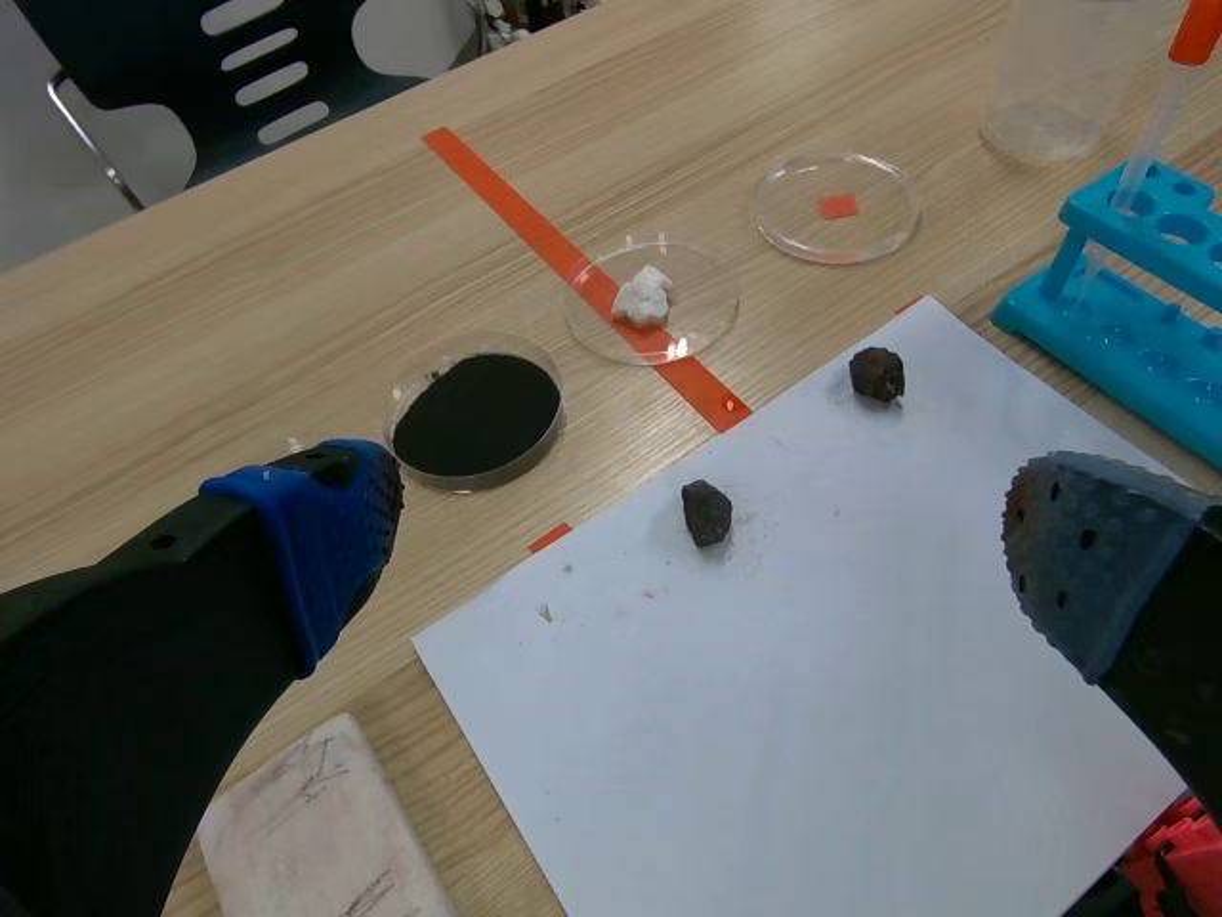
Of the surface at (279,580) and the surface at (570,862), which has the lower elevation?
the surface at (570,862)
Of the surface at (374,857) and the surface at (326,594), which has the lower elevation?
the surface at (374,857)
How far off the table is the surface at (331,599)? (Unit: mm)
~198 millimeters
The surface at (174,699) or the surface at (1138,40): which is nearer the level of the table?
the surface at (1138,40)
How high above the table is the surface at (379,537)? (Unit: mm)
~195 millimeters
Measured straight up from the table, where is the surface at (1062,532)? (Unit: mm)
~196 millimeters
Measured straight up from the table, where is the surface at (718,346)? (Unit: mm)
~0 millimeters
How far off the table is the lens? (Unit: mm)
~285 millimeters
